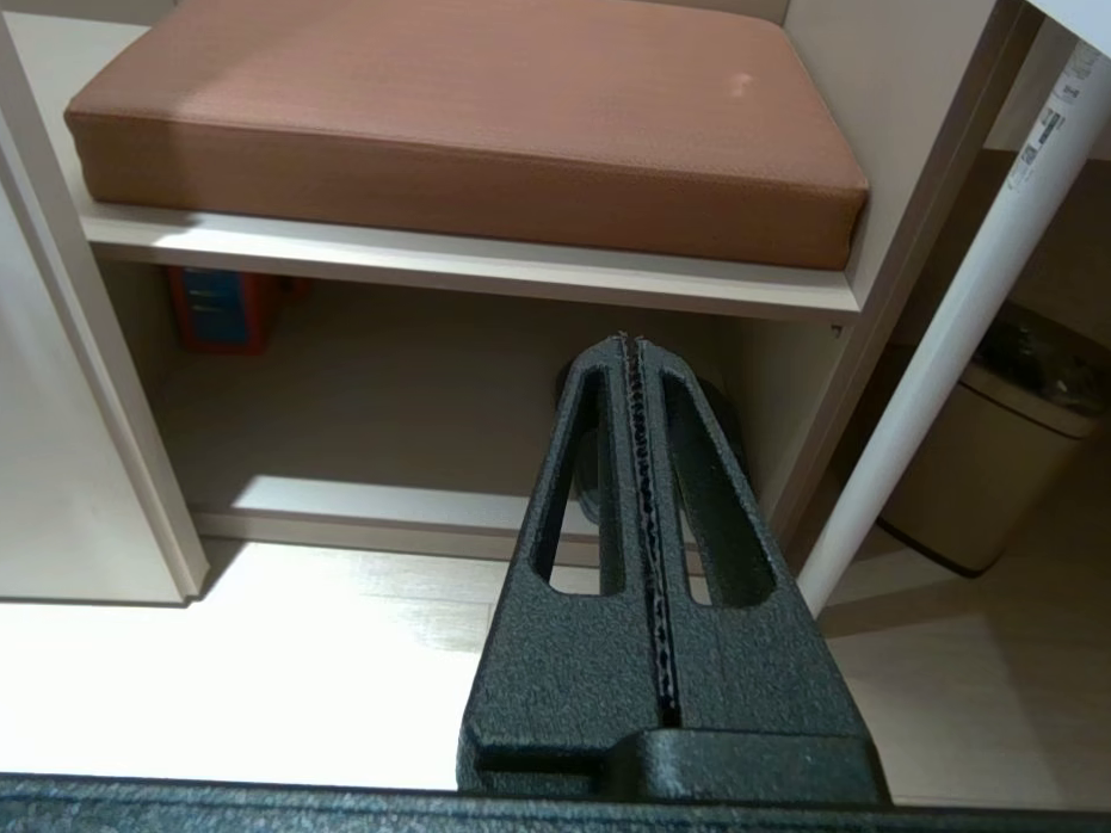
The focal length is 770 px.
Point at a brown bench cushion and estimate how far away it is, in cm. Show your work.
Location: (383, 100)
Edge pixels: (99, 73), (844, 143)
Span in the image = sqrt((844 - 99)**2 + (143 - 73)**2) = 748 px
Physical span ~ 67.7 cm
Distance from the camera = focal length * physical span / span in the image = 770 * 67.7 / 748 = 69.7 cm
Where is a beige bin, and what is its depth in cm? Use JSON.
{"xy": [1008, 431], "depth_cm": 86.3}
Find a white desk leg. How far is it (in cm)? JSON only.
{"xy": [1093, 82], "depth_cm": 46.6}
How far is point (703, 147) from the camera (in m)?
0.676
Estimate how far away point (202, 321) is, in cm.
104.7
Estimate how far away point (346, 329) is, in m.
1.141
